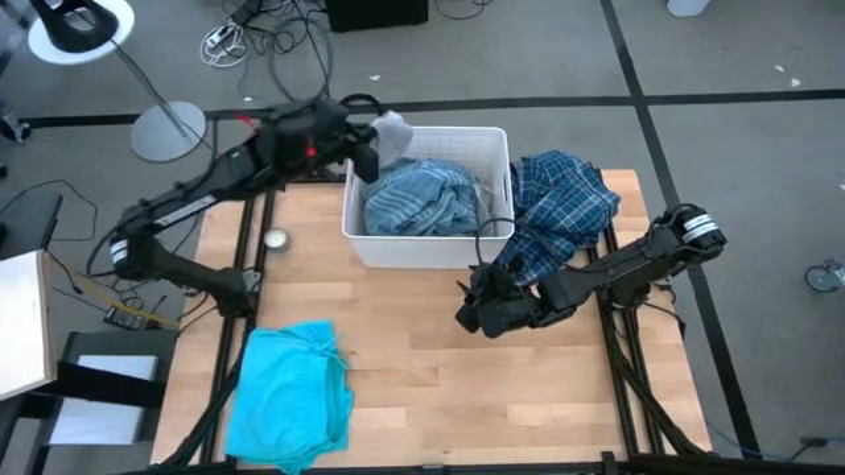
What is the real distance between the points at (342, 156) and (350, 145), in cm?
2.3
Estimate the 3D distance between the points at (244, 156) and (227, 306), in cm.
42.2
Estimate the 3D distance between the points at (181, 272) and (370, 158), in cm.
42.2
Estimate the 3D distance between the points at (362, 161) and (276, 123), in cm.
14.2
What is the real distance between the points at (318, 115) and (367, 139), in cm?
10.6
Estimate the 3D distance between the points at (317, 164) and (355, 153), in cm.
6.5
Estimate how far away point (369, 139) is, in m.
0.750
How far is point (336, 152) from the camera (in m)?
0.697
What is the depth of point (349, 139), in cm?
70.0
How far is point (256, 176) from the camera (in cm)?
62.1
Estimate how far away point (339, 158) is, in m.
0.713
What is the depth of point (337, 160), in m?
0.711
